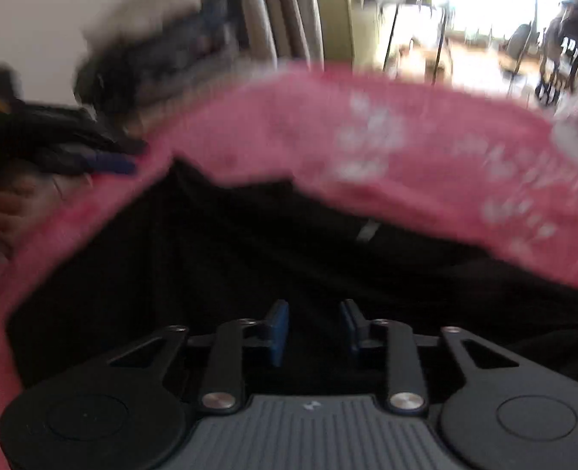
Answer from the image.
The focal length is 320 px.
Question: Out of the pink flowered blanket seen at (435, 149) and the surface at (564, 323), which is closer in?
Answer: the surface at (564, 323)

Question: Can you tell how far the surface at (168, 169) is from the camera?
Answer: about 14.3 inches

Question: Guess how far the surface at (542, 158) is from the lens.
Answer: about 9.8 inches

Question: I'd like the distance from the camera to the surface at (258, 287).
Answer: about 8.5 inches

Question: Roughly how much farther back than the surface at (504, 254) is the surface at (522, 166)?
Answer: about 2.2 inches

Question: How far into the scene is the surface at (161, 212), counting from the camera?
Answer: about 12.0 inches

Question: How far is the pink flowered blanket seen at (435, 149) located from the surface at (504, 254)?
Answer: about 5.5 inches

Question: How far is the surface at (161, 212) located from the surface at (258, 287)?
Answer: about 6.0 inches

